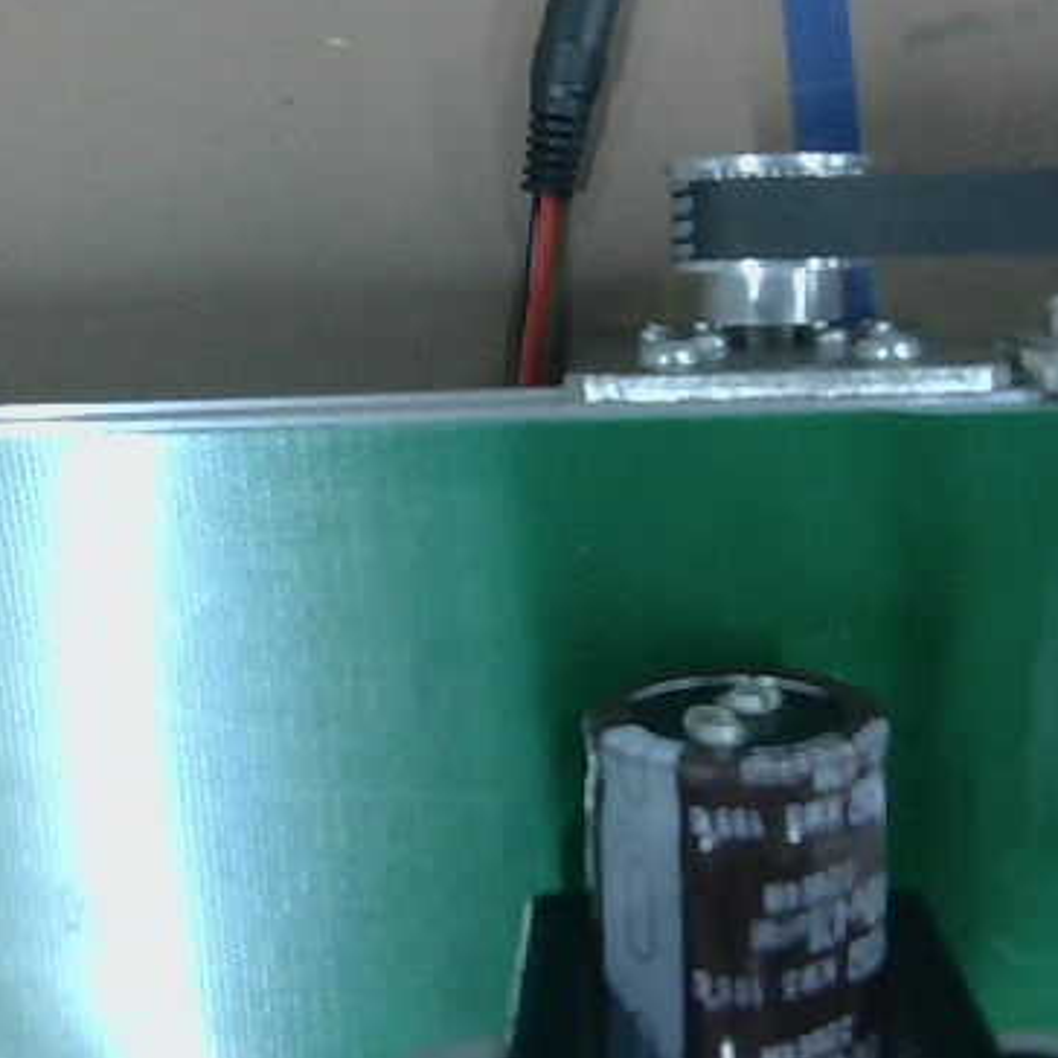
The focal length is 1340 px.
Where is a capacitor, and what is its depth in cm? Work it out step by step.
Position in the image: (731, 783)
Opposite edges: (597, 922), (885, 922)
Size in pixels = 885 - 597 = 288 px
Physical size ≈ 2.9 cm
Distance = focal length × physical size / size in pixels = 1340 × 2.9 / 288 = 13.5 cm
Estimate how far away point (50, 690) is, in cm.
15.8
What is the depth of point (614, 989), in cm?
13.4
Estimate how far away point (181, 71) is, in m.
0.209
